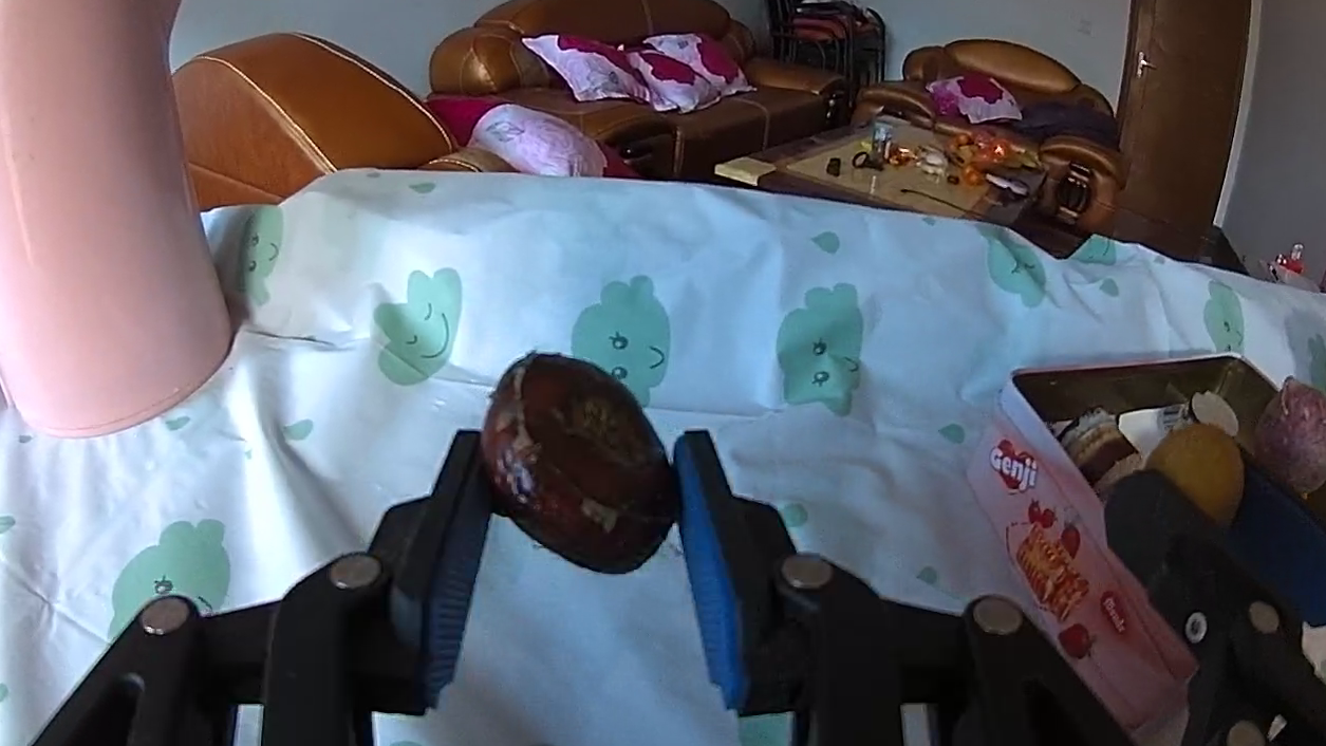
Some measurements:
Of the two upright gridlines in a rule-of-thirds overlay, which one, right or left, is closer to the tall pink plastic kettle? left
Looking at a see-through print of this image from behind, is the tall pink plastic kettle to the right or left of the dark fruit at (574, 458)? right
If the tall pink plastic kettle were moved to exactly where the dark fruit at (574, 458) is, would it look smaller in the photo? no
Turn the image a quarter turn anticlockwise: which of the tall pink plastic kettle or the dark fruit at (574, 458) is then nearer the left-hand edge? the tall pink plastic kettle
